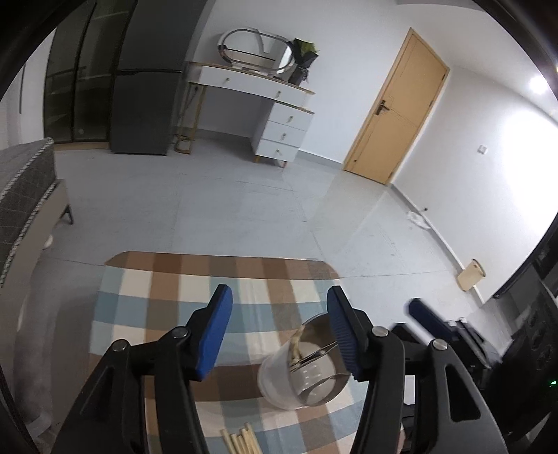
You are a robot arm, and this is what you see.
How far into the scene is the spot at (307, 133), counting from the camera? Reply in plain English.
The camera is 201.8 cm from the spot at (307, 133).

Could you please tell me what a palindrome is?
It is a word or phrase that reads the same forwards and backwards.

Depth to the desk at (167, 300), please. Reply in plain English.
Maybe 35.2 cm.

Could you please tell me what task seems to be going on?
Handling a white cup-like container

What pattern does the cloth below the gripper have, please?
Checks in brown, beige and blue-grey

Which is the far one, the spot at (384, 229) or the holder at (302, 363)? Reply in plain English.
It would be the spot at (384, 229).

Depth estimate for the spot at (259, 310), please. Reply in plain English.
That's 41.1 cm.

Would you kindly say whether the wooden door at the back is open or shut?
The wooden door is shut.

